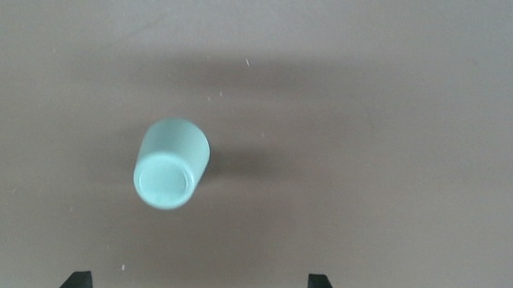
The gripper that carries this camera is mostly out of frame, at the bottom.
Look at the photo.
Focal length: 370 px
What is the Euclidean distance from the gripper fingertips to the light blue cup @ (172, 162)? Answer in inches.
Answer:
6.6
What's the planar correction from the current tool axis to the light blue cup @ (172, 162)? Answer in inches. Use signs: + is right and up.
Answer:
(-1.4, 1.2)
